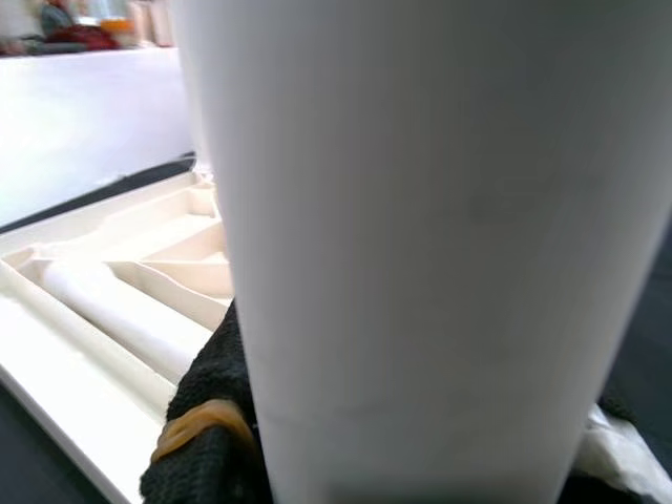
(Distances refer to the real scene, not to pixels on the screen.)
| distance the spot at (541, 275) to the spot at (268, 351) | 0.039 m |
| the spot at (33, 330) camera depth | 0.249 m |
| the spot at (230, 378) / the spot at (573, 116) distance | 0.060 m |
| viewer distance to the spot at (541, 275) | 0.050 m |
| more distant of the spot at (230, 378) / the spot at (573, 116) | the spot at (230, 378) |
